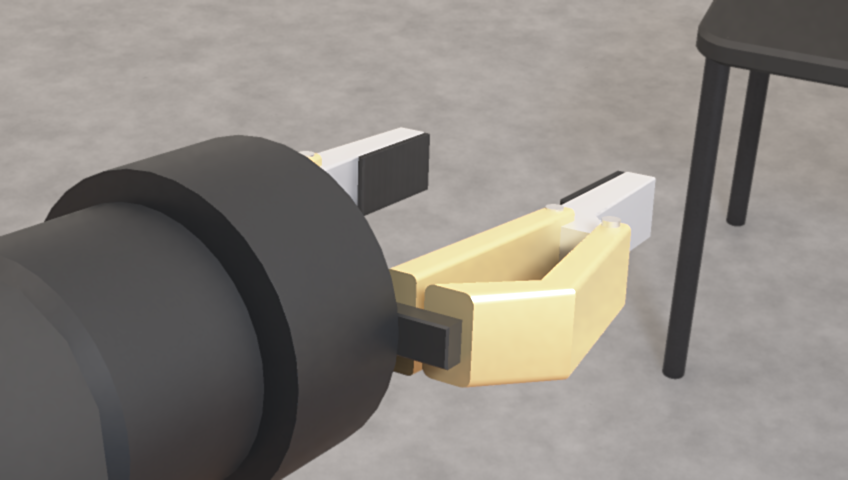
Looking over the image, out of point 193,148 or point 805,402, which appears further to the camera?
point 805,402

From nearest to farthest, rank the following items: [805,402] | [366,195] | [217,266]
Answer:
[217,266] < [366,195] < [805,402]

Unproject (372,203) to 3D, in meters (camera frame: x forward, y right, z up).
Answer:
(0.402, -0.014, 0.010)

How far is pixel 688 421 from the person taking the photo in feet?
5.58

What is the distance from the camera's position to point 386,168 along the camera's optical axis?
0.40 metres

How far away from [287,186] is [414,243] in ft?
5.66

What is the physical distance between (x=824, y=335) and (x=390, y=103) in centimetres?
84.4

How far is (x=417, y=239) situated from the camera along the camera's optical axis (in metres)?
2.02

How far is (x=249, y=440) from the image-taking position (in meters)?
0.27

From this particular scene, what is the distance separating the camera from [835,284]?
6.380ft

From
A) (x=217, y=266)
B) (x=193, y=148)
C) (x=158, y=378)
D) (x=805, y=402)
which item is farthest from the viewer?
(x=805, y=402)

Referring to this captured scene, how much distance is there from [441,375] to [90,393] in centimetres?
8.7

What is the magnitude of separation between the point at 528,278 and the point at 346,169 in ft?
0.26

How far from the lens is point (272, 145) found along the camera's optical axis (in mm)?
299

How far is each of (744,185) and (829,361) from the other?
0.33 meters

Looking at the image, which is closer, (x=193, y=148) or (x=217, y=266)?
(x=217, y=266)

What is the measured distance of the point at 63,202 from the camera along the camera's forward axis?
0.958 ft

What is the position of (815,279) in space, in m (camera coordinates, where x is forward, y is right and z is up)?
(1.954, 0.534, -0.054)

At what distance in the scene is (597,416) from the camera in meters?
1.71

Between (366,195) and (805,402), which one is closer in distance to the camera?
(366,195)

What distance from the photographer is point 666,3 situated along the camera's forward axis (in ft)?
8.92

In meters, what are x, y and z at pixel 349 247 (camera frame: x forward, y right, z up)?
(0.286, -0.015, -0.002)
